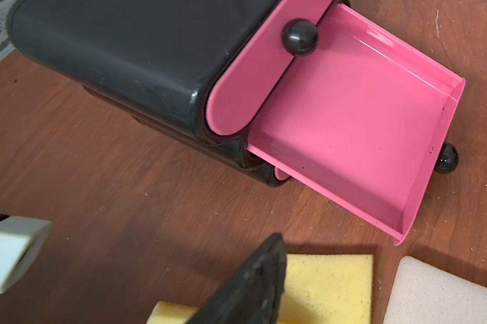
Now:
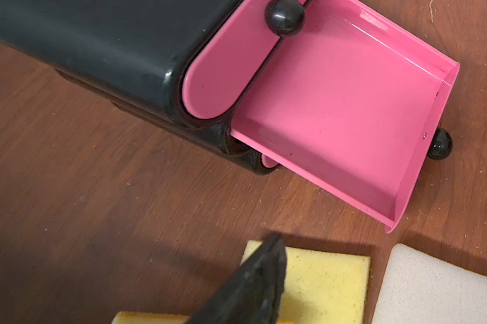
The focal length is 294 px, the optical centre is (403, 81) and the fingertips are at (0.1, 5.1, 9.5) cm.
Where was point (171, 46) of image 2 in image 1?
[196, 68]
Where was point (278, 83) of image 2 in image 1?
[290, 99]
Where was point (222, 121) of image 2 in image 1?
[240, 137]
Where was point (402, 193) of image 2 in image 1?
[409, 206]
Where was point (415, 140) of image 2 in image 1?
[422, 154]
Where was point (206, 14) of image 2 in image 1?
[228, 37]
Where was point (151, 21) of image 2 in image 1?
[178, 45]
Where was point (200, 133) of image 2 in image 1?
[219, 149]
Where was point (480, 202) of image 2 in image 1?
[485, 216]
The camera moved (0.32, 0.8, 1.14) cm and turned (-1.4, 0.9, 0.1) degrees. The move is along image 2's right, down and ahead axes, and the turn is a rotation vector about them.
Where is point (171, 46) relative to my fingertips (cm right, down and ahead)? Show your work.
In image 1: (196, 68)
Lens distortion: small
Without the rotation = (196, 68) rotated by (1.4, -0.9, -0.1) degrees = (189, 61)
Parallax in x = 189 − 171 = 18 px
Pixels from centre = 189 − 403 = -214 px
Depth = (focal length × move right − pixels from centre × move ahead) / parallax = (294 × 0.32 − (-214) × 1.14) / 18 = (94.08 − (-243.96)) / 18 = 338.04 / 18 = 18.8 cm
Right of the camera ≈ -14.9 cm
Down from the camera ≈ -2.1 cm
Offset = (right, down, depth) − fingertips = (-14.9, -2.1, 18.8) − (0.1, 5.1, 9.5) = (-15.0, -7.2, 9.3) cm
Is that point where the fingertips would close? no
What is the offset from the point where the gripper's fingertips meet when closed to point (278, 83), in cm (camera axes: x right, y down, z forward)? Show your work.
In image 1: (290, 99)
Lens distortion: small
Without the rotation = (290, 99) rotated by (1.4, -0.9, -0.1) degrees = (285, 92)
Parallax in y = 92 − 83 = 9 px, too small to triangulate
Depth ≈ 28.3 cm
Right of the camera = (x − centre x) × depth / focal length = (278 − 403) × 28.3 / 294 = -12.0 cm
Down from the camera = (y − centre y) × depth / focal length = (83 − 81) × 28.3 / 294 = 0.2 cm
Offset = (right, down, depth) − fingertips = (-12.0, 0.2, 28.3) − (0.1, 5.1, 9.5) = (-12.1, -4.9, 18.8) cm
Is that point where the fingertips would close? no
